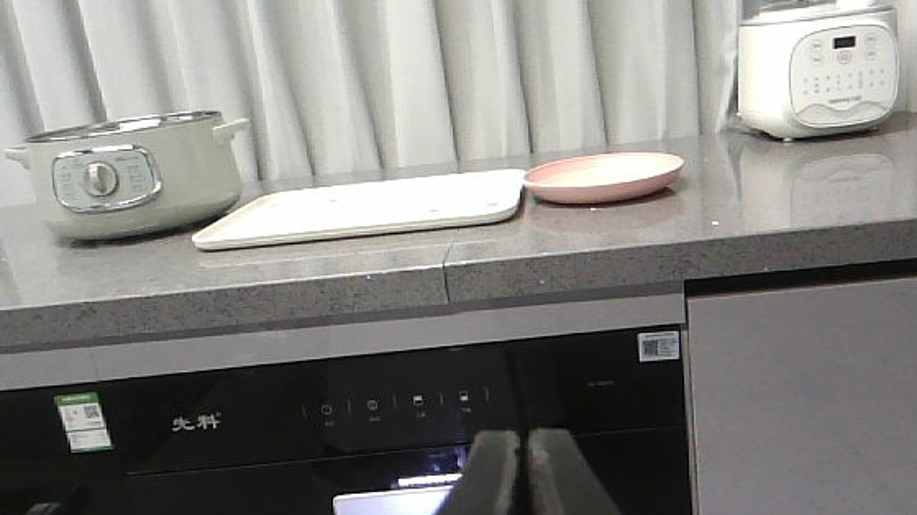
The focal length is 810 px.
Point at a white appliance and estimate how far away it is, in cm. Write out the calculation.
Position in the image: (817, 63)
Edge pixels: (740, 29), (894, 29)
Size in the image = 894 - 740 = 154 px
Actual size: about 20.7 cm
Distance from the camera = focal length * actual size / size in the image = 810 * 20.7 / 154 = 108.9 cm
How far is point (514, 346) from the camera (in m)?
0.814
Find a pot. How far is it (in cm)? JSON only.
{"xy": [140, 174], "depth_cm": 98.8}
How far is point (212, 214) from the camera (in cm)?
107.7
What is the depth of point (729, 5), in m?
1.302
